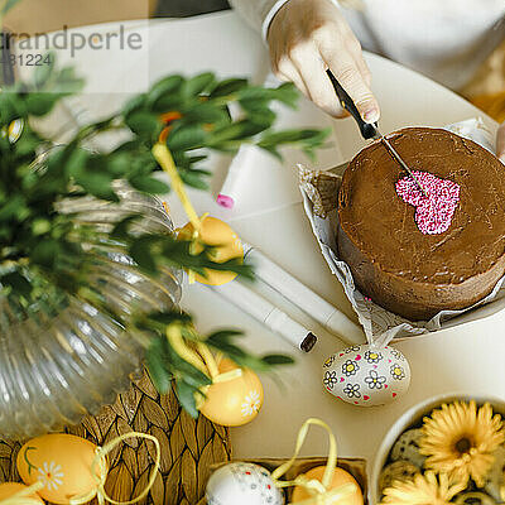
Q: Give me the depth of the point at 306,419.
A: 0.641 metres.
Q: Taking depth into account, what's the distance between the parchment paper around cake located at 392,325 and the knife located at 370,128?
A: About 0.139 metres, straight-line.
Q: Can you tell how far the white egg with flower pattern located at 366,375 is from the camera?
A: About 0.621 metres from the camera.
